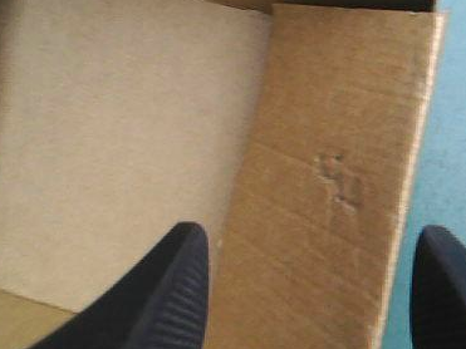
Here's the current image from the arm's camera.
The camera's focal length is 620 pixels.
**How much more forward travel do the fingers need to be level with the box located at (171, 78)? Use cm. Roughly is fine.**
19 centimetres ahead.

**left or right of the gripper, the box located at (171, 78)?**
Going by the photo, left.

